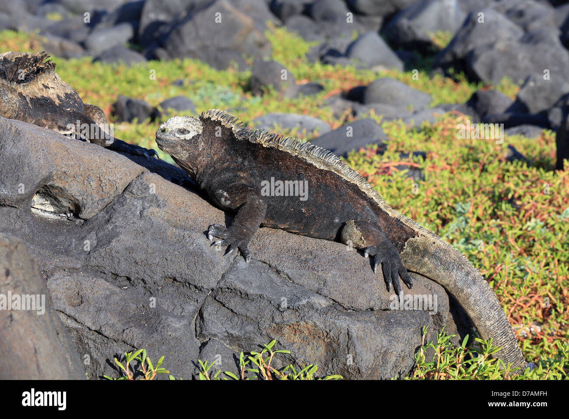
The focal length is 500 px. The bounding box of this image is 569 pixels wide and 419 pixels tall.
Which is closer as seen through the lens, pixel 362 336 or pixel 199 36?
pixel 362 336

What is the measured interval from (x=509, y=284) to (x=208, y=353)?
3.09 metres

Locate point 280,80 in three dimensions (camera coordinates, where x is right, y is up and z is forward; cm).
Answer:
(-8, 290, 1125)

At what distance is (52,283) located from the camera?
3113 mm

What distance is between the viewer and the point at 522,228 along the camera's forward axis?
5.25m

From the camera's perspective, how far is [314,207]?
12.2 feet

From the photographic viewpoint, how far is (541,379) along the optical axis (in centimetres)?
371

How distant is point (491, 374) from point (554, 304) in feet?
5.39

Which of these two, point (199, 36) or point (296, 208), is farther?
point (199, 36)

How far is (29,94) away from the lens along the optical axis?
14.2ft

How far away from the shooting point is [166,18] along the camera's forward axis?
16.4m

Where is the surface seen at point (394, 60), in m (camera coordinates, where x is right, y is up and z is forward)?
(3.08, 4.18, 14.05)

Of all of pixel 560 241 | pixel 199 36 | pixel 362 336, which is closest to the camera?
pixel 362 336

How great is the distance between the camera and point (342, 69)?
1271cm

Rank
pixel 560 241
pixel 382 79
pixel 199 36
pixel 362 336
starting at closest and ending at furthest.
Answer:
1. pixel 362 336
2. pixel 560 241
3. pixel 382 79
4. pixel 199 36

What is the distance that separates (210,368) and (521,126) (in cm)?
857

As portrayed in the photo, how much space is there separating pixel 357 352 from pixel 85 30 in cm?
1859

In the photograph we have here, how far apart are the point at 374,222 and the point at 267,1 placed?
17463 millimetres

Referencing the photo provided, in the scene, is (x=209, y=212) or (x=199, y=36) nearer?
(x=209, y=212)

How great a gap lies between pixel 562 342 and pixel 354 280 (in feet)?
7.36

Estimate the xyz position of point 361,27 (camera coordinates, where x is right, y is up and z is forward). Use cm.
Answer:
(278, 653, 1800)

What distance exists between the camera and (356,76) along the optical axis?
40.3ft
